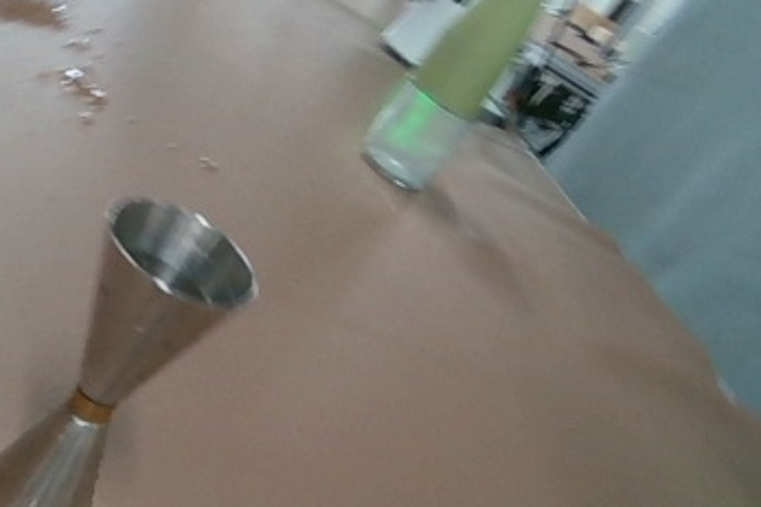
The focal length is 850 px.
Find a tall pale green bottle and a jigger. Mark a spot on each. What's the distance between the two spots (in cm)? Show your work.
Tall pale green bottle: pixel (433, 106), depth ≈ 76.7 cm
Jigger: pixel (141, 336), depth ≈ 23.9 cm
Offset in the image plane ≈ 24.9 cm
Depth offset = 76.7 − 23.9 = 52.8 cm
Distance = √(offset in the image plane² + depth offset²) = √(24.9² + 52.8²) = 58.4 cm
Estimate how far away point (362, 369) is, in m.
0.498
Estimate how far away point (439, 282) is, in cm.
67.0
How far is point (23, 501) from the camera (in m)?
0.283
